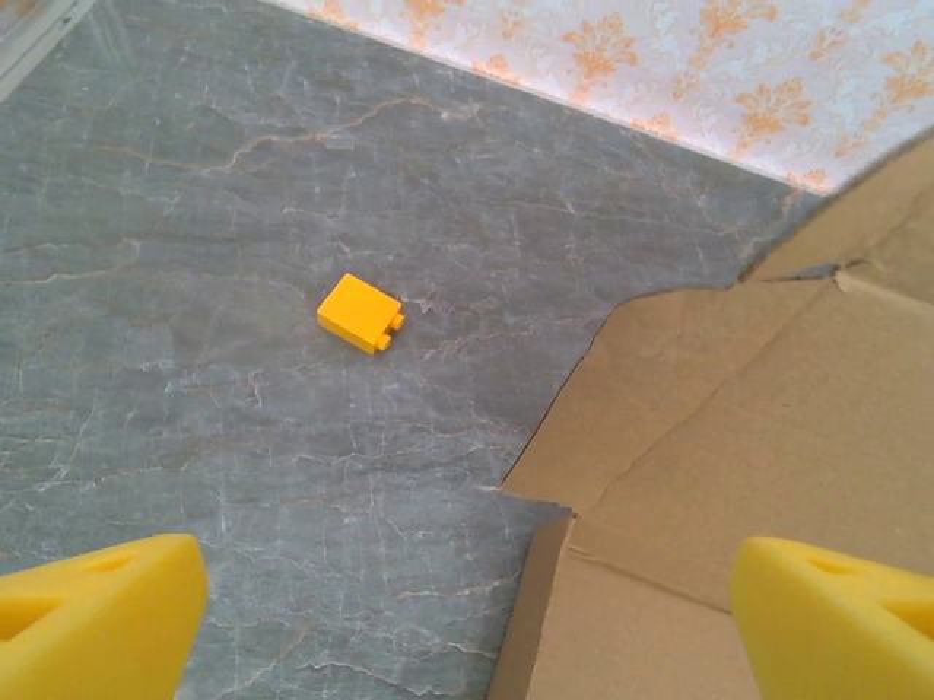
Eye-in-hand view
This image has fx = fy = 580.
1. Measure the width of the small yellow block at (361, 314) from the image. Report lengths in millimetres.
41
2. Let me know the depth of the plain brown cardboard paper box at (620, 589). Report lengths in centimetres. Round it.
30
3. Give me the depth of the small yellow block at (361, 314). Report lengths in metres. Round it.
0.33
